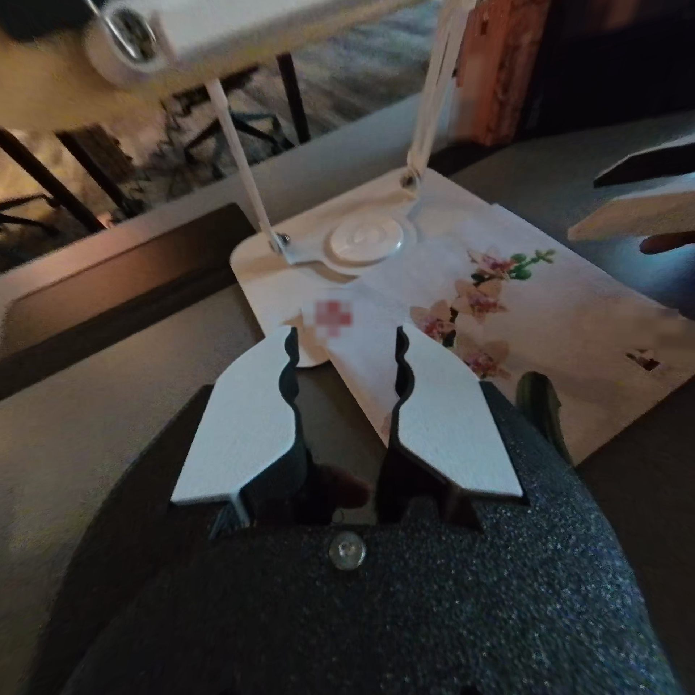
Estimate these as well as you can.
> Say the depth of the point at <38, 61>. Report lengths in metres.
The distance between the lens and the point at <38, 61> is 0.090 metres.
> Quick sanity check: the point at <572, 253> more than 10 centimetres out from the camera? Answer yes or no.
yes
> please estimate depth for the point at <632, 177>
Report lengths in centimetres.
The camera is separated from the point at <632, 177> by 18.6 centimetres.
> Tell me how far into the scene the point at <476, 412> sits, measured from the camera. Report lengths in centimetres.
The range from the camera to the point at <476, 412> is 8.1 centimetres.
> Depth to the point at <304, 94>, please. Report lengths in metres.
The point at <304, 94> has a depth from the camera of 2.285 metres.
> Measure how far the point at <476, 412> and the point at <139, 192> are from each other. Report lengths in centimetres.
The 3D distance between the point at <476, 412> and the point at <139, 192> comes to 243.2 centimetres.
